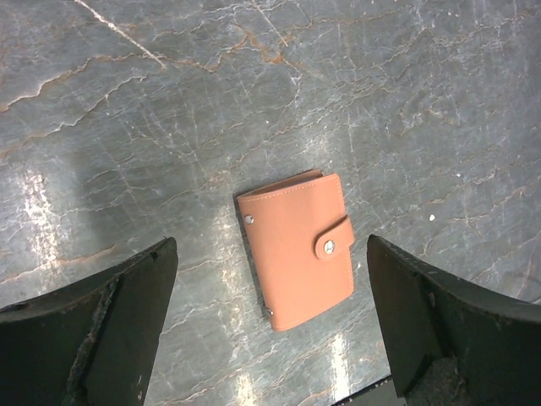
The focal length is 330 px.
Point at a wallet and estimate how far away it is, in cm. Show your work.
Position in the image: (297, 223)
Opposite edges: (285, 179), (321, 312)
Span in pixels = sqrt((321 - 285)^2 + (312 - 179)^2) = 138 px
Physical span: about 10.7 cm
Depth = focal length * physical span / span in pixels = 330 * 10.7 / 138 = 25.6 cm
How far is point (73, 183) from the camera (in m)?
0.19
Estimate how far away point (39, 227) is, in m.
0.18
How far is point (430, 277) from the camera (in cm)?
9.7
